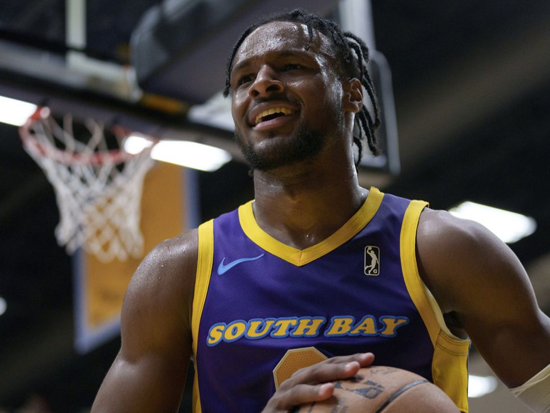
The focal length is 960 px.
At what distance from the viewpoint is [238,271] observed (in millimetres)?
2560

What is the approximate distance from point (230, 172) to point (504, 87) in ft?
13.4

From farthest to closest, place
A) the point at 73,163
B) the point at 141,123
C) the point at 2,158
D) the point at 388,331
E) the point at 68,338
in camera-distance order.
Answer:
the point at 68,338 → the point at 2,158 → the point at 73,163 → the point at 141,123 → the point at 388,331

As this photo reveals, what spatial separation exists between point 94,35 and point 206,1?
1.79 meters

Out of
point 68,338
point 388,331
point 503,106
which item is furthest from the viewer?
point 68,338

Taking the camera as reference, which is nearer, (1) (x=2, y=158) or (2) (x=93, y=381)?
(1) (x=2, y=158)

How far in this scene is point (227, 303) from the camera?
250 centimetres

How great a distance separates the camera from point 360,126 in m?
3.09

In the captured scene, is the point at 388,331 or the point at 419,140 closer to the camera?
the point at 388,331

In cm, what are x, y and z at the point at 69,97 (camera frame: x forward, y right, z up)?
(602, -127, 68)

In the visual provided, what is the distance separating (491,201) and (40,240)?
20.4 ft

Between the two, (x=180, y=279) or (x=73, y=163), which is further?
(x=73, y=163)

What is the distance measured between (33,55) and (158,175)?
1919mm

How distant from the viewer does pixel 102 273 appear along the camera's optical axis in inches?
331

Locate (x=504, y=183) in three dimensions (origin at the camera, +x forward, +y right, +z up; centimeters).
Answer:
(1185, 285, 29)

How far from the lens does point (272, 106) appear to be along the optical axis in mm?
2543

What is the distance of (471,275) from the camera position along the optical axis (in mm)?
2438

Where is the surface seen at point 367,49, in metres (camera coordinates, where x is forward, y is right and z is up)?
(3.08, 0.30, 0.50)

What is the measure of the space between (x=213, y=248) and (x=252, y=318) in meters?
0.27

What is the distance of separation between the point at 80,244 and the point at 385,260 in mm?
5814

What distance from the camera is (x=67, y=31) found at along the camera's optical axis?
22.0 ft

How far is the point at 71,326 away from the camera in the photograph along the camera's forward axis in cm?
1537

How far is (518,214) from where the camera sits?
1259 cm
